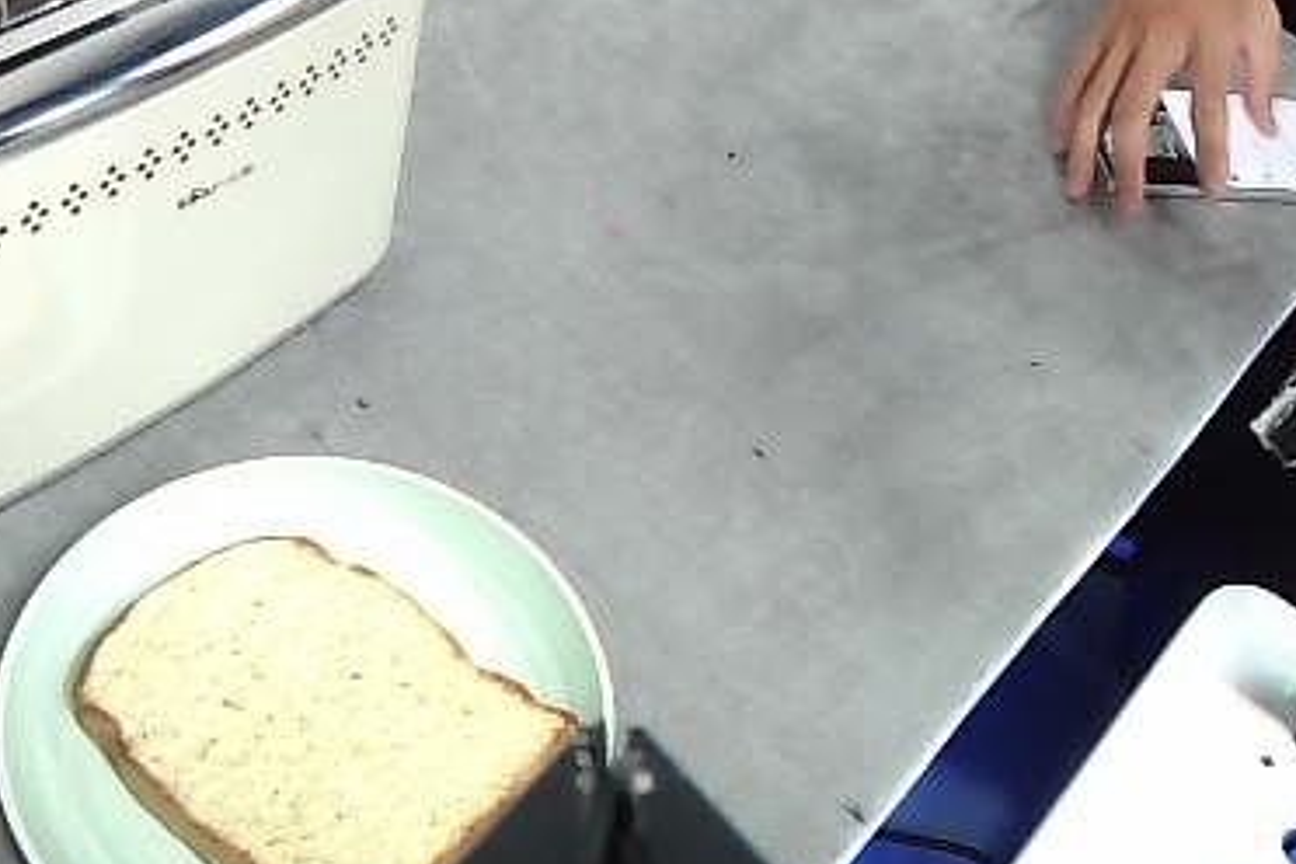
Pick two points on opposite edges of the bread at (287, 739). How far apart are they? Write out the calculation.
True size ≈ 11.2 cm
Edges: (188, 841), (417, 607)
Size in the image = √((417 − 188)² + (841 − 607)²) = 327 px
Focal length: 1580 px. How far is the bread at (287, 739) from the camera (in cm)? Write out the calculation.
Depth = focal length × true size / size in the image = 1580 × 11.2 / 327 = 54.1 cm
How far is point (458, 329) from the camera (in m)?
0.662
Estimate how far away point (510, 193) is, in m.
0.720
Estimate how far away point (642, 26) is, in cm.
81.5
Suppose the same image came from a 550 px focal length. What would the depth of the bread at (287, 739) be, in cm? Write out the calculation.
Depth = focal length × true size / size in the image = 550 × 11.2 / 327 = 18.8 cm
